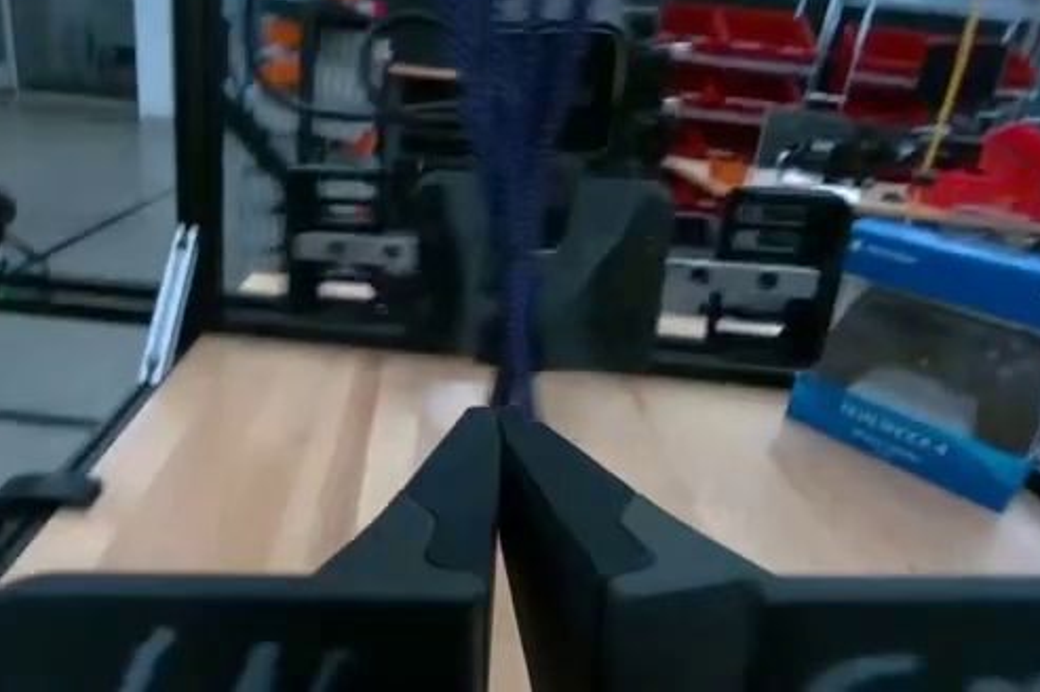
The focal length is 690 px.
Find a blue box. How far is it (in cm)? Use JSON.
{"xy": [935, 387], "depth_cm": 52.2}
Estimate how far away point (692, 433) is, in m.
0.566
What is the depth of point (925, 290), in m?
0.506
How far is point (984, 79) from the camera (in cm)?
286.1
